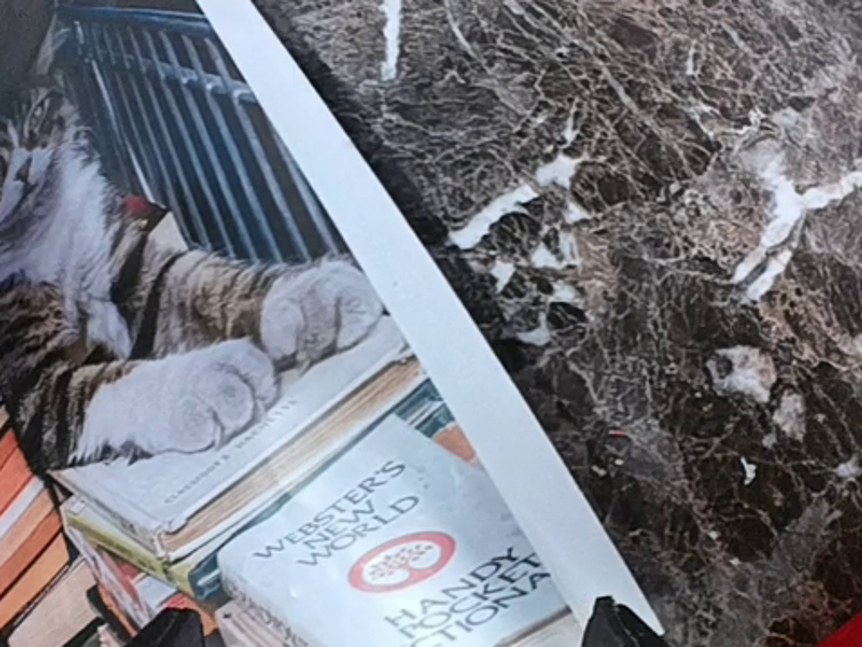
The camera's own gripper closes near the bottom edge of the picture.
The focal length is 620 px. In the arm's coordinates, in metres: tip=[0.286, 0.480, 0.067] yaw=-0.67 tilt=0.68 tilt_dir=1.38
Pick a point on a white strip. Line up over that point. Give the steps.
White strip: at (555, 515)
Going straight down, the gripper lands at: (465, 576)
Gap right in the picture ≈ 0.021 m
Gap up in the picture ≈ 0.015 m
Picture right, in the arm's axes = (cos(yaw), sin(yaw)) = (cos(-0.67), sin(-0.67)) = (0.784, -0.621)
Picture up, in the arm's axes = (-sin(yaw), cos(yaw)) = (0.621, 0.784)
Move = gap right × picture right + gap up × picture up = 0.021 × (0.784, -0.621) + 0.015 × (0.621, 0.784) = (0.026, -0.001) m
New position = tip + move = (0.286, 0.480) + (0.026, -0.001) = (0.312, 0.479) m
Length of the move = √(0.026² + (-0.001)²) = 0.026 m
Lined up before the move (within 0.02 m)? 0.026 ≥ 0.02, so no
